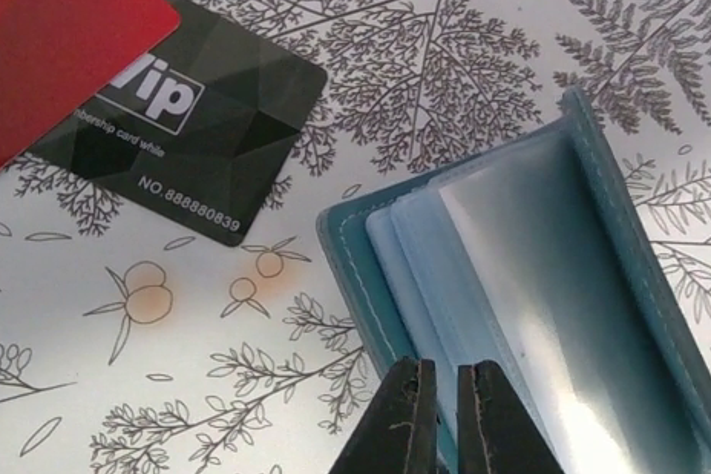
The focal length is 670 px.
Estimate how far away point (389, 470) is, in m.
0.062
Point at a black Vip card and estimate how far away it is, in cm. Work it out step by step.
Pixel: (183, 135)
Endpoints: (135, 201), (226, 21)
Span in the image = √((226 - 135)² + (201 - 21)²) = 202 px
Physical span ≈ 5.3 cm
Distance = focal length × physical span / span in the image = 670 × 5.3 / 202 = 17.6 cm
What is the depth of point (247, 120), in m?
0.176
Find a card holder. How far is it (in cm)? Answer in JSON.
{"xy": [584, 295], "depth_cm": 13.3}
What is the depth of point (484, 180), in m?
0.136
